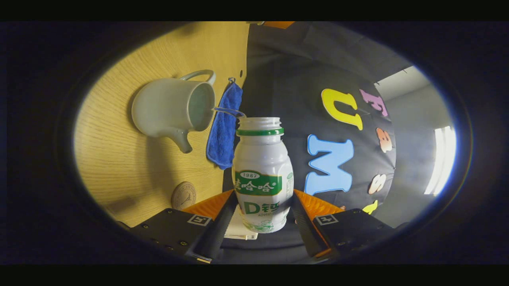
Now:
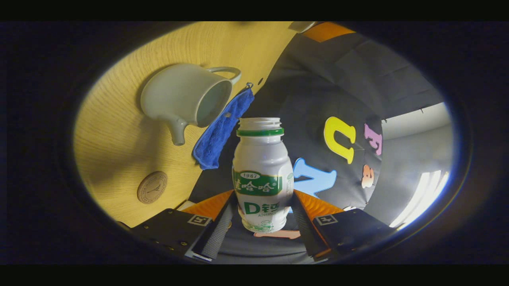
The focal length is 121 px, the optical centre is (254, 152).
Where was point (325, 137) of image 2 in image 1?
[327, 109]
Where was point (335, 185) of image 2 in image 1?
[355, 154]
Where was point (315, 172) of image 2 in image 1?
[331, 145]
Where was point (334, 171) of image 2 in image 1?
[349, 141]
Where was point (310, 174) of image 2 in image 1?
[326, 148]
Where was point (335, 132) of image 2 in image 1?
[335, 102]
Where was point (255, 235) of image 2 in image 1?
hidden
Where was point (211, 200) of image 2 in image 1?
on the gripper
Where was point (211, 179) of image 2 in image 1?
hidden
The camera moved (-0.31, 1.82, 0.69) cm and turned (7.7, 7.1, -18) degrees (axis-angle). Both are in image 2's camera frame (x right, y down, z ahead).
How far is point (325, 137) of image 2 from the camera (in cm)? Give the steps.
In image 1: (327, 109)
Lens distortion: too large to triangulate
Depth ≈ 52.8 cm
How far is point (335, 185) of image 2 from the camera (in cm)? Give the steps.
In image 1: (355, 154)
Lens distortion: too large to triangulate
Depth ≈ 54.1 cm
